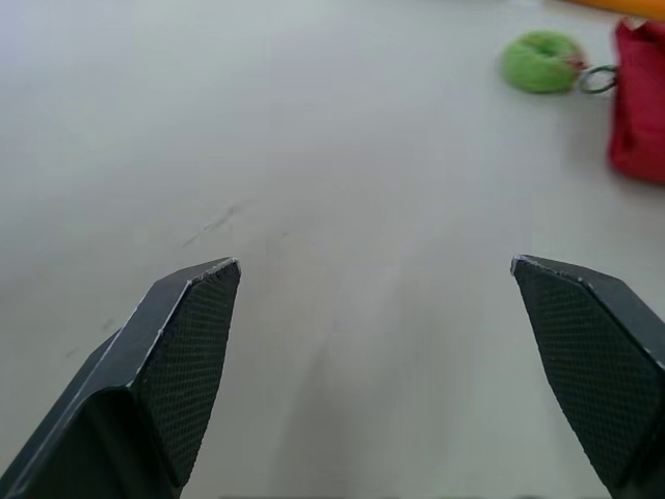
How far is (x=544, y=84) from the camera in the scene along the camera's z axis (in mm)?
271

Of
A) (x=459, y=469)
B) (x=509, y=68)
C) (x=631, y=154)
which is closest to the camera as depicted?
(x=459, y=469)

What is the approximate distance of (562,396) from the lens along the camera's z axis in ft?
0.262

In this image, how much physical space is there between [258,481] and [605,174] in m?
0.218

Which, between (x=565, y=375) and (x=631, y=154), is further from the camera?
(x=631, y=154)

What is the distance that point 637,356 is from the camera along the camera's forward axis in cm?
6.0

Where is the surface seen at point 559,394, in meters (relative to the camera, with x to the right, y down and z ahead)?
(0.046, 0.030, 0.081)

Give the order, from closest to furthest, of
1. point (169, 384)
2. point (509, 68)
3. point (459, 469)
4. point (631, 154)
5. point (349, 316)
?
point (169, 384)
point (459, 469)
point (349, 316)
point (631, 154)
point (509, 68)

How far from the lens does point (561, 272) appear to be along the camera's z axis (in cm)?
8.2

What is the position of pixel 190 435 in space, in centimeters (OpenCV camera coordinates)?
(-2.4, 3.2, 6.8)

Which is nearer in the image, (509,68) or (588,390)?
(588,390)

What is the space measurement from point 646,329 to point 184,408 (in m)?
0.075

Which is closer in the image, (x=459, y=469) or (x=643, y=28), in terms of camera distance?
(x=459, y=469)

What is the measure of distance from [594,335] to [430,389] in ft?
0.210

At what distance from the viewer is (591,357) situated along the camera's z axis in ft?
0.231

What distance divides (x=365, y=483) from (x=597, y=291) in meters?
0.075

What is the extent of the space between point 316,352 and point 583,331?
81mm

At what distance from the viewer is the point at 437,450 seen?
0.111 m

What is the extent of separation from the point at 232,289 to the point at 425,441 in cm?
7.0

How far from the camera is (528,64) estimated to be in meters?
0.272

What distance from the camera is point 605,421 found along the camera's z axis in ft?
0.221

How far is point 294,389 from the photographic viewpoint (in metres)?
0.123

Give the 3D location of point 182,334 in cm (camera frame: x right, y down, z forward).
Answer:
(-2.5, 1.4, 6.8)
